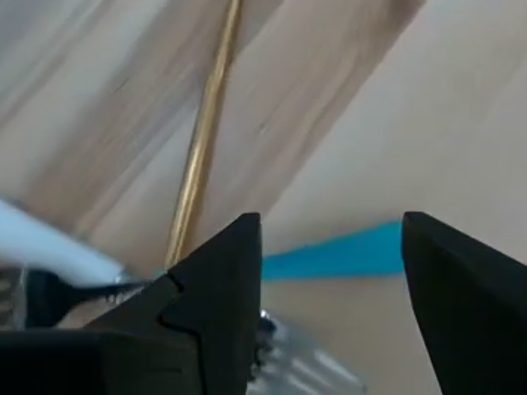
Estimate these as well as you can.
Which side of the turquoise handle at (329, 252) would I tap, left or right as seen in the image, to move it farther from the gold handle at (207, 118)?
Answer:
left
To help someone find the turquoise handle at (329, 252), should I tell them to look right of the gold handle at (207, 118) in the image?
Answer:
yes
